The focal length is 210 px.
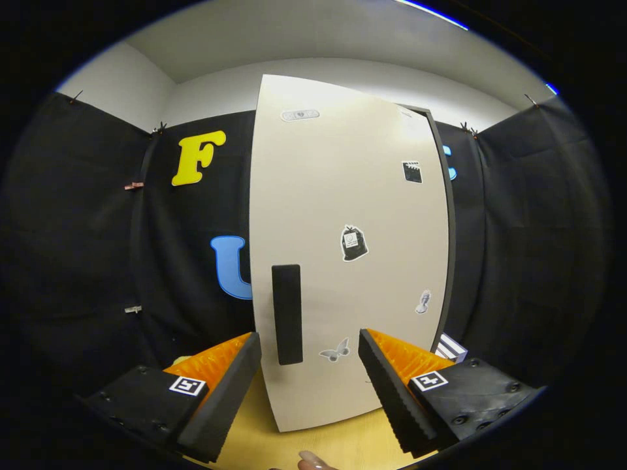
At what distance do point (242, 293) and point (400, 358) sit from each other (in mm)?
816

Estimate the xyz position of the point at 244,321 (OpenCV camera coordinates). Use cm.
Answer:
(-28.7, 41.3, 79.5)

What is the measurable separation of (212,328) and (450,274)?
35.98 inches

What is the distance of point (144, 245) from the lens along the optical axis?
752mm

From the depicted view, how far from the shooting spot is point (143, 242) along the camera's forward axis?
0.752 m

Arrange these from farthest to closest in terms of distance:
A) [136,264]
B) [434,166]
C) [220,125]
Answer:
[220,125] > [136,264] > [434,166]

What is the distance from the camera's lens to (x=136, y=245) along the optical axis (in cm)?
73.5

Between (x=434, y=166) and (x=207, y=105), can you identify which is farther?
(x=207, y=105)

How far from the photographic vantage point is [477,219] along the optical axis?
836 millimetres

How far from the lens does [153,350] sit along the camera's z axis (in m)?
0.658

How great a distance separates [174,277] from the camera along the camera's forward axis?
0.770 m

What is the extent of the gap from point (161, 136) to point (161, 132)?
0.039m

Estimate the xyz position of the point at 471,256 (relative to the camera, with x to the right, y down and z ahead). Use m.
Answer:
(0.771, 0.111, 0.828)

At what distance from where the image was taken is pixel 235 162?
85.6 centimetres

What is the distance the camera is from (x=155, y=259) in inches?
30.22

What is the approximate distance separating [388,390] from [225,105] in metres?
1.325

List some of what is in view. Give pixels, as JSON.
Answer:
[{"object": "person", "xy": [313, 462]}, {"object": "tall white shoe cabinet door", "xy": [348, 247]}]

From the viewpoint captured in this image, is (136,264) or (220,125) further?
(220,125)
